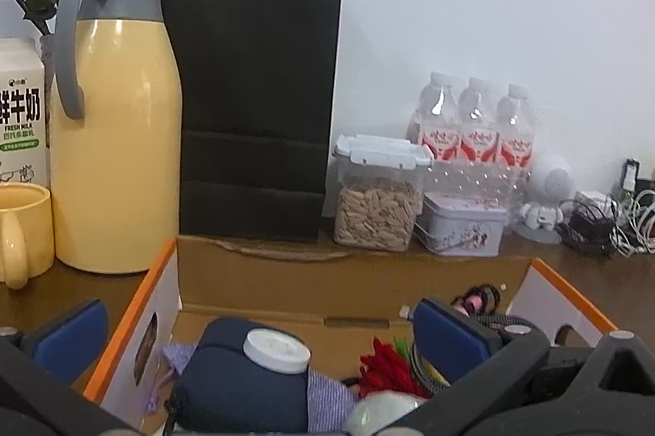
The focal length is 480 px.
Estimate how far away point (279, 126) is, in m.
0.569
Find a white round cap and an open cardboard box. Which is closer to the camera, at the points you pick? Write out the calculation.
White round cap: pixel (276, 350), depth ≈ 27.3 cm
Open cardboard box: pixel (348, 271), depth ≈ 39.4 cm
Comparison: 27.3 < 39.4
Answer: white round cap
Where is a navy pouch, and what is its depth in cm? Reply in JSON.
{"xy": [238, 391], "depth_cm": 23.6}
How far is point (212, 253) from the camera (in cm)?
39.2
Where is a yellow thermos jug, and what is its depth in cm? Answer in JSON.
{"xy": [117, 126], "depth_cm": 43.2}
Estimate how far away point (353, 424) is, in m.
0.211
